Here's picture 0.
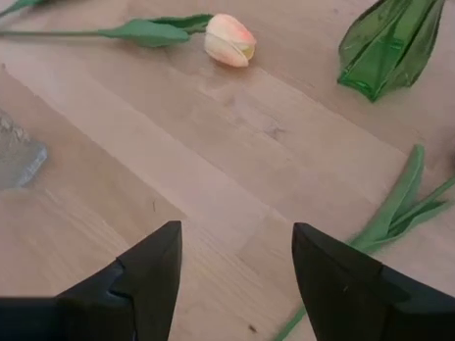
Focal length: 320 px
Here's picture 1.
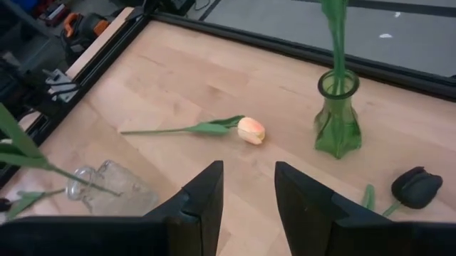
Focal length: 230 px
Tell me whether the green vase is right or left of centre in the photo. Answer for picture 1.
Right
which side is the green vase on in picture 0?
Right
